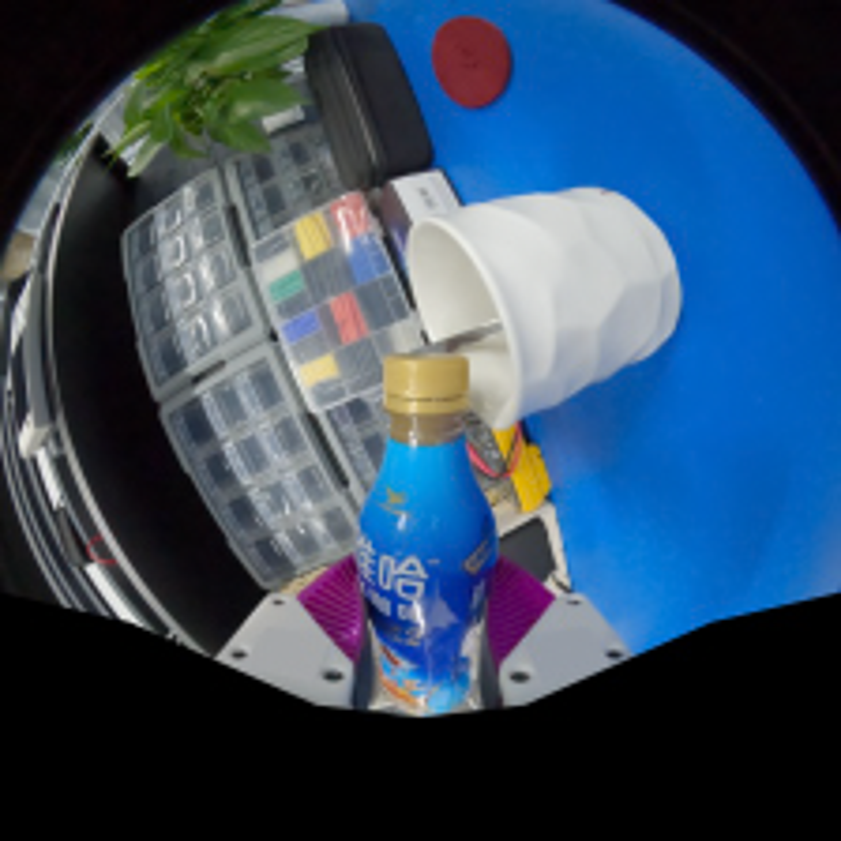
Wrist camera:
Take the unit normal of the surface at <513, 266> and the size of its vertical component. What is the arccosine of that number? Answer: About 87 degrees
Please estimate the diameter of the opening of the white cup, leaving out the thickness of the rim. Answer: About 2.9 in
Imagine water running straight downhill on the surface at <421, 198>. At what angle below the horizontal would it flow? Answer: About 89 degrees
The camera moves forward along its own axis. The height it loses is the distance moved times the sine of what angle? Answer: About 9 degrees
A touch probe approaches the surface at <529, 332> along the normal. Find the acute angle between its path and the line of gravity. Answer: About 86 degrees
